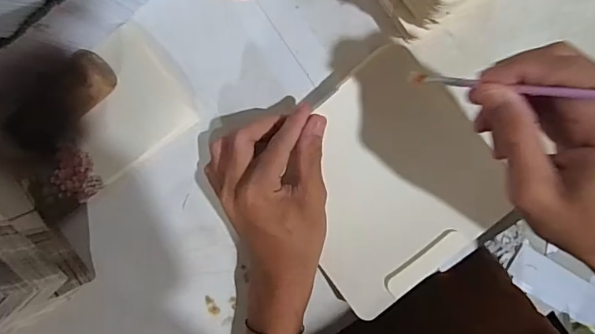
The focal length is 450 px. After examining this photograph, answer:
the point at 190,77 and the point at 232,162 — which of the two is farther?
the point at 190,77

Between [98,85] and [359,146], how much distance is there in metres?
0.221

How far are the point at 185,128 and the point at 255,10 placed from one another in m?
0.118

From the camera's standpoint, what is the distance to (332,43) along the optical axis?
38.2 cm

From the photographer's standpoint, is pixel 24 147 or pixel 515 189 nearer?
pixel 515 189

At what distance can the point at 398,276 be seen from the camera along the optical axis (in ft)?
1.184

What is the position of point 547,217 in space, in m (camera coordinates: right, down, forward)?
(0.134, 0.027, 0.237)

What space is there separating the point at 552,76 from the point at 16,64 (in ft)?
1.204

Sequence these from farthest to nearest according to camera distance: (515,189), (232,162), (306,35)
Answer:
(306,35), (232,162), (515,189)

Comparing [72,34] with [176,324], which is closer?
[72,34]

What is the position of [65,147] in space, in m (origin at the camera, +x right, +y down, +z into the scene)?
(-0.206, -0.017, 0.402)

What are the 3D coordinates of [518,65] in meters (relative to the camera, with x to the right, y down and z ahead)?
(0.114, -0.052, 0.230)

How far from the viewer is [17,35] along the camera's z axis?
334 mm

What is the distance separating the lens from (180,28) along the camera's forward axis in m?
0.392

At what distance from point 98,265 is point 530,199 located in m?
0.361

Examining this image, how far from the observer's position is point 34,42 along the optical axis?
34.5 cm

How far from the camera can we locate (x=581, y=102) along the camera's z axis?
214 millimetres

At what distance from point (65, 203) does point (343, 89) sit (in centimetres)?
26.6

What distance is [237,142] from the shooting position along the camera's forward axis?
348mm

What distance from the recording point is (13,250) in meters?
0.316

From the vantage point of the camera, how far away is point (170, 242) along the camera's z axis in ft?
1.327

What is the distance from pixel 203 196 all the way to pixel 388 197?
0.162 metres

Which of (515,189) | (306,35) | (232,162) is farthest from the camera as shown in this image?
(306,35)
